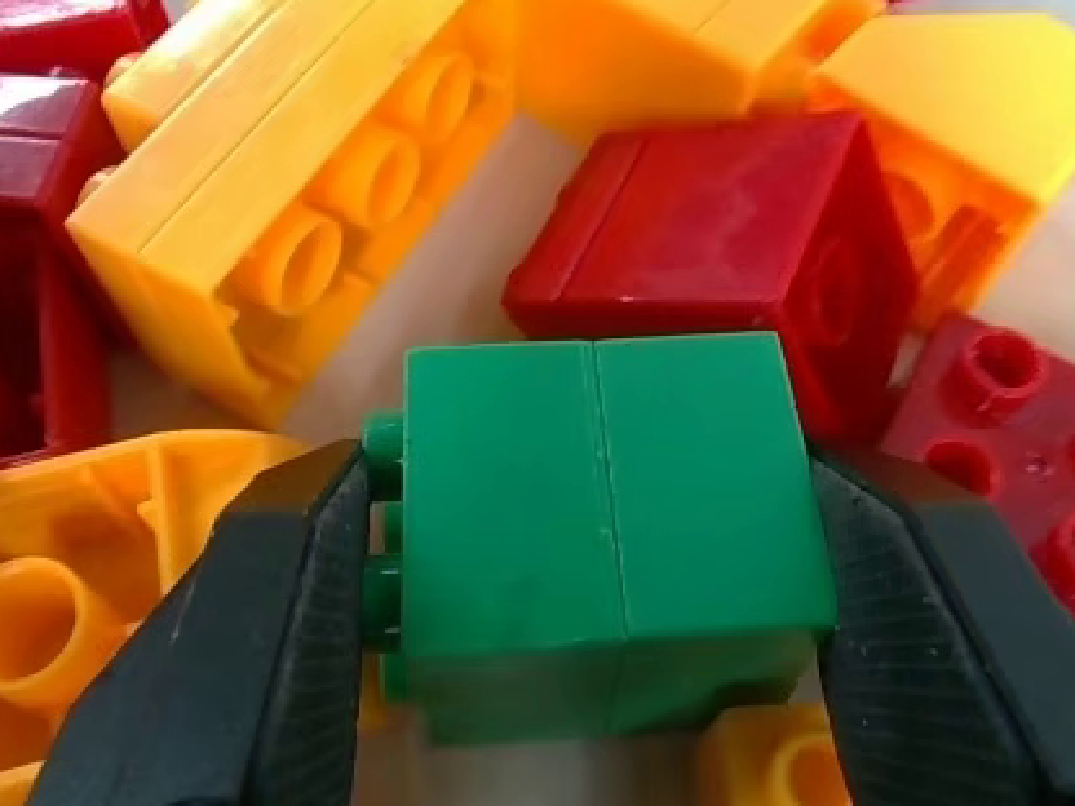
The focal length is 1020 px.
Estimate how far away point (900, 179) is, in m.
0.119
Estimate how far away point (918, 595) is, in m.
0.070
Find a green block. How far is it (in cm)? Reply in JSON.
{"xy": [724, 574], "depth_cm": 8.5}
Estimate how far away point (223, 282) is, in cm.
9.9
